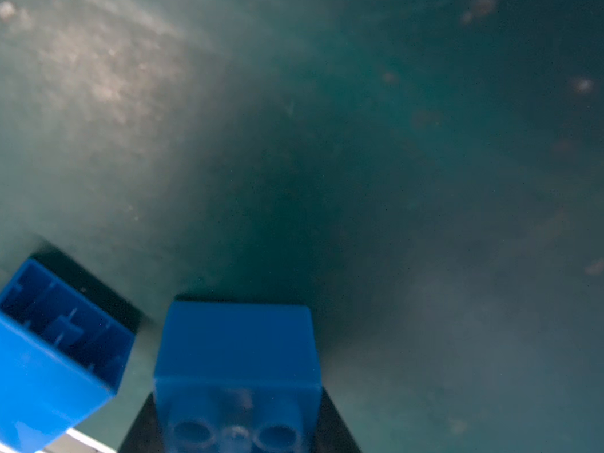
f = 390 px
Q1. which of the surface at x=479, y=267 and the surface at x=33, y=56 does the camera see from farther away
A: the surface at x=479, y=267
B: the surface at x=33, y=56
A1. A

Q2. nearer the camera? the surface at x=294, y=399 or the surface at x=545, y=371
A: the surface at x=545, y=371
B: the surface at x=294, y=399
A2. B

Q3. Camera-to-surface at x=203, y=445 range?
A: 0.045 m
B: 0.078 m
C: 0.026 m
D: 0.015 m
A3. B

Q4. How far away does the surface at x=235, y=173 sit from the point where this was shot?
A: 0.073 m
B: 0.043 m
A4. A

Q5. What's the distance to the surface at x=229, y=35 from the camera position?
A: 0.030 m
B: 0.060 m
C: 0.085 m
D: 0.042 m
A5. B

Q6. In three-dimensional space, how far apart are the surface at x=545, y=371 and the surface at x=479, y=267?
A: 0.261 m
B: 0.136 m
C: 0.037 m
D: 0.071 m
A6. C

